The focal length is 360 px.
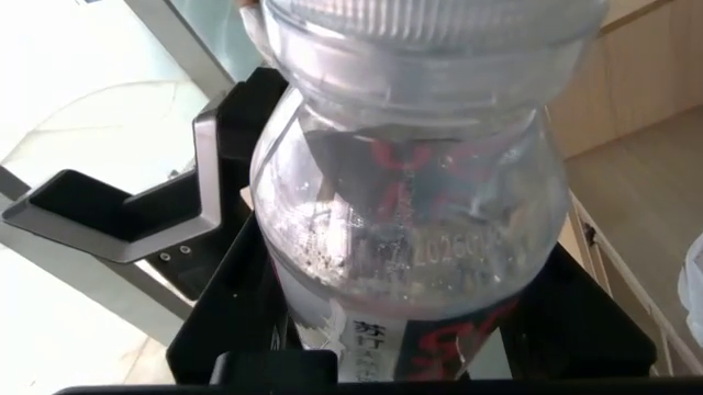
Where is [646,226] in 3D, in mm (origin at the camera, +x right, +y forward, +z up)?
(525, 629, -52)

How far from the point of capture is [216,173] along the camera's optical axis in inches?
7.99

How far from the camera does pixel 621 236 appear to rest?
642mm

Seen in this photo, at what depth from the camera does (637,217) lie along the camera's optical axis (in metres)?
0.649

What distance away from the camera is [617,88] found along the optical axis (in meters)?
0.727

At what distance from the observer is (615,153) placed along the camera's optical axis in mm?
779

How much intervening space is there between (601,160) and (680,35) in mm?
260

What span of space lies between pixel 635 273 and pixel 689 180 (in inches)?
8.75

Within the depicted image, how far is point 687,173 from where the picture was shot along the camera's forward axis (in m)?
0.656

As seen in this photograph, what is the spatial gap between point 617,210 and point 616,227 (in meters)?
0.044

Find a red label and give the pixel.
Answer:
(408,198)

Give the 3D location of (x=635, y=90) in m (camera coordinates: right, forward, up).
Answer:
(0.584, 0.727, 0.220)

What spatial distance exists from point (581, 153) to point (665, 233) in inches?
10.68

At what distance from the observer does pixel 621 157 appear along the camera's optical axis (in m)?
0.761

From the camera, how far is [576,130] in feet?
2.591
